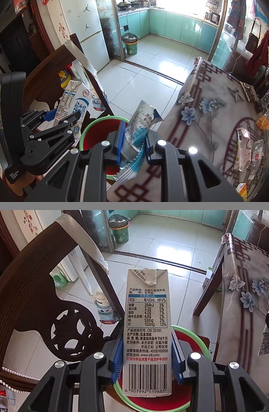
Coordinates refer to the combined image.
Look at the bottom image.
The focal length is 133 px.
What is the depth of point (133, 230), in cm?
191.0
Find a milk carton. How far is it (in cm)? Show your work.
Pixel: (147, 332)
Opposite edges: (123, 333), (171, 333)
Size in the image = 171 - 123 = 48 px
Real size: about 3.7 cm
Depth = focal length * real size / size in the image = 133 * 3.7 / 48 = 10.3 cm
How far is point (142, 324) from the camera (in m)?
0.101
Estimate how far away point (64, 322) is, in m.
0.279
